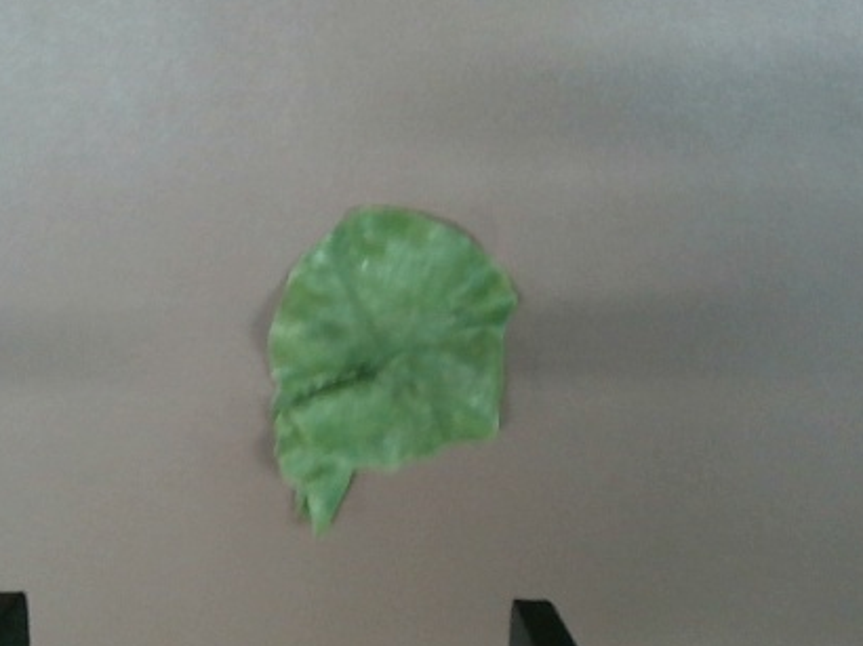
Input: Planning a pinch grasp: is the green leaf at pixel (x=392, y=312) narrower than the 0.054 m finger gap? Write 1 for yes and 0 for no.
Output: 0
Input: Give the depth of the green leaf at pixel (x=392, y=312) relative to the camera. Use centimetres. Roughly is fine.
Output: Around 34 cm
